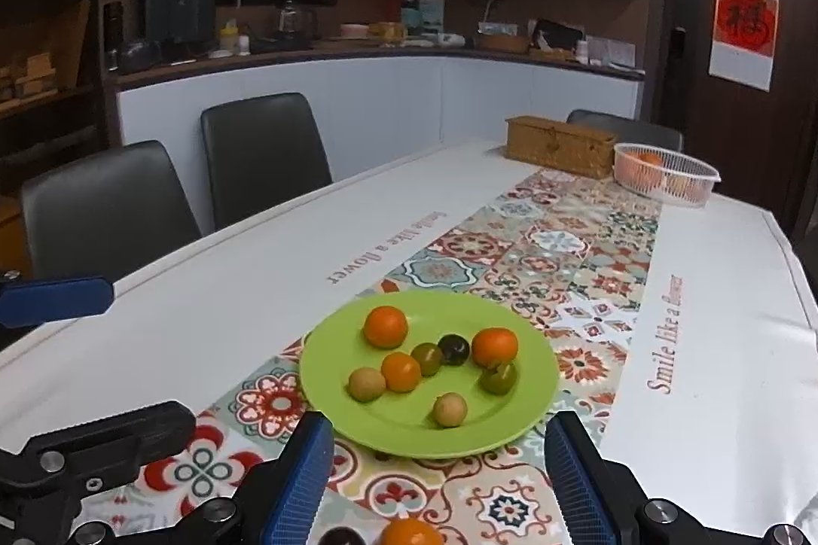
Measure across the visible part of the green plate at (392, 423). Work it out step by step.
Physical size ≈ 21.4 cm
Edges: (300, 374), (558, 374)
Size in pixels = 558 − 300 = 258 px
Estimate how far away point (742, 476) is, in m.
0.30
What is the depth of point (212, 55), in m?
1.26
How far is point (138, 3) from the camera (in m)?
1.02
